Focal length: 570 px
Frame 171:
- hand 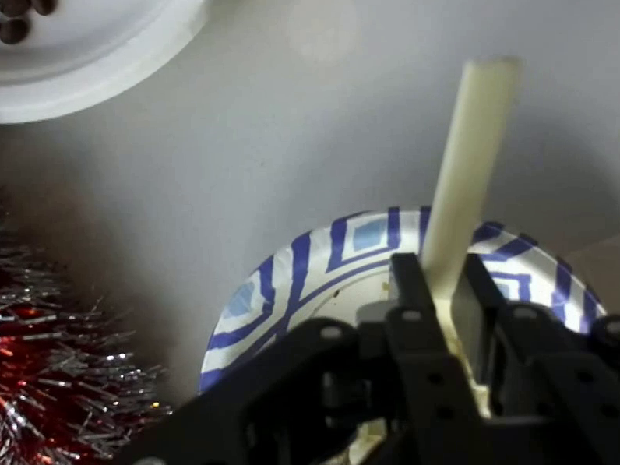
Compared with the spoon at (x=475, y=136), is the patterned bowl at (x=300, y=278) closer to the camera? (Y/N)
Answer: N
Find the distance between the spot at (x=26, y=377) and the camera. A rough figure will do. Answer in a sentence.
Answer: The spot at (x=26, y=377) sits about 21 centimetres away.
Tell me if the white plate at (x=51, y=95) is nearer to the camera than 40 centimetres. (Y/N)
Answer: Y
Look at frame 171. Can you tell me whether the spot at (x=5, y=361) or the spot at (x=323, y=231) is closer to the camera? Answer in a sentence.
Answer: The spot at (x=323, y=231) is closer to the camera.
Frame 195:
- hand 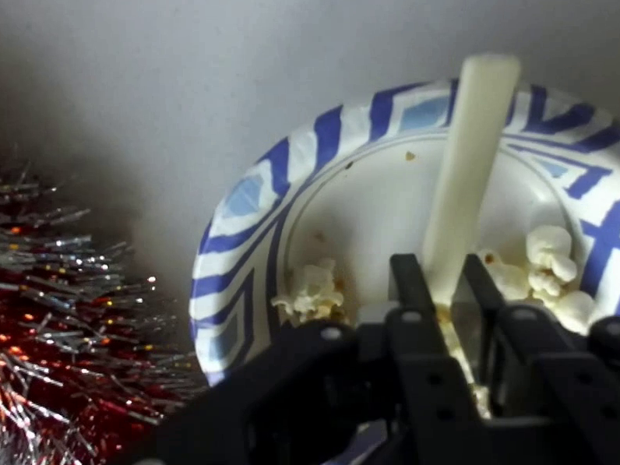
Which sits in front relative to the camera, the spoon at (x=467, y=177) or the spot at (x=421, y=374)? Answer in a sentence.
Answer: The spot at (x=421, y=374) is nearer.
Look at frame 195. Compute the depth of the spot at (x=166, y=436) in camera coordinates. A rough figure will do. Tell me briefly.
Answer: Close to 9 centimetres.
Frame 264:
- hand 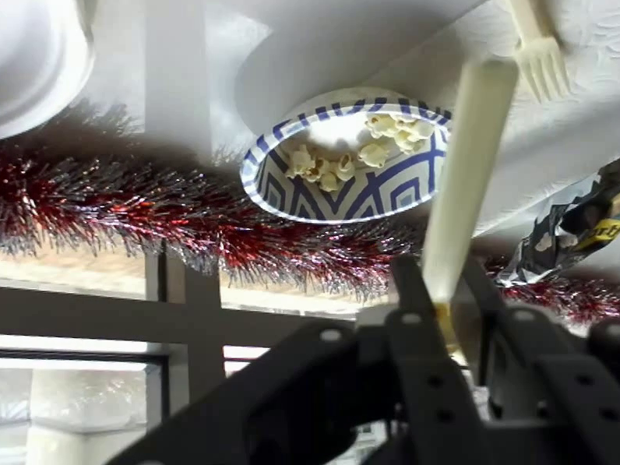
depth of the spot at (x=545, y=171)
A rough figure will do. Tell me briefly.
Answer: 43 centimetres.
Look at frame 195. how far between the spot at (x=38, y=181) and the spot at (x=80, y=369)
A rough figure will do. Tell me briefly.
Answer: Around 6 centimetres.
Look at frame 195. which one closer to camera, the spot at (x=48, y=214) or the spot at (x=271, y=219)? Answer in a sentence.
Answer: The spot at (x=271, y=219) is the nearer one.
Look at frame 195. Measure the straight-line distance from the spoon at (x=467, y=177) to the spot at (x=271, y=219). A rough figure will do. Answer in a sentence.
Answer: I'd say 6 centimetres.
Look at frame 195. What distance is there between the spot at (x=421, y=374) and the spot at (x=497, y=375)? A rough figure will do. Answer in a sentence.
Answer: It's about 4 centimetres.
